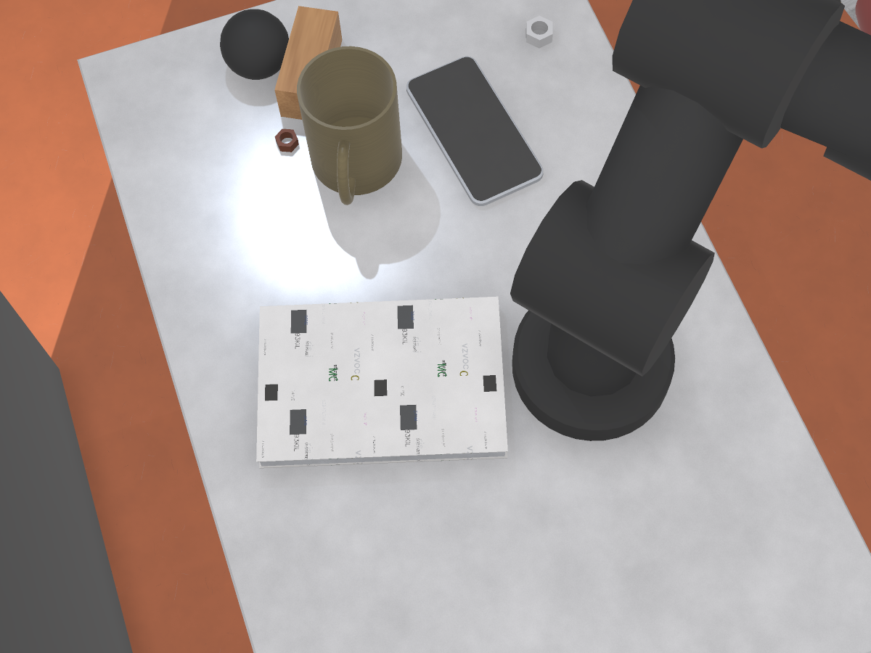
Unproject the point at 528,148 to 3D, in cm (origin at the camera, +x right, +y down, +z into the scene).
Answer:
(8.7, -16.8, 121.6)

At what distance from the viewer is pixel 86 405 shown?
1.832 metres

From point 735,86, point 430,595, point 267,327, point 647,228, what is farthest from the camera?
point 267,327

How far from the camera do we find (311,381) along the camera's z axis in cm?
111.2

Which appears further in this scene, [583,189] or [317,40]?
[317,40]

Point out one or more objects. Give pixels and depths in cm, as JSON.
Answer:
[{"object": "mug", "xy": [349, 101], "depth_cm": 121.5}]

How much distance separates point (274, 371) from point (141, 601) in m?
0.728

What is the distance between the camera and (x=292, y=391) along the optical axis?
1.109 meters

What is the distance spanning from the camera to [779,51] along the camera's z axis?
2.630 feet

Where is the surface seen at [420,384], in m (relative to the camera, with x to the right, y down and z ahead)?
(-0.013, 0.050, 1.109)

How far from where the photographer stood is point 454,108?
123.6 centimetres

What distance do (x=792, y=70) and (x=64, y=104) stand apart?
149.8 centimetres

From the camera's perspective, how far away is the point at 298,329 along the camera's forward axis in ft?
3.715

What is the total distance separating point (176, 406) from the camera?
6.000 ft

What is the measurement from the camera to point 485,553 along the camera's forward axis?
106.5 centimetres

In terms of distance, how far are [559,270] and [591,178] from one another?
0.305 meters

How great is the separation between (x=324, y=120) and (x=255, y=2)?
977 mm

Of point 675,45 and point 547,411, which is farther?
point 547,411
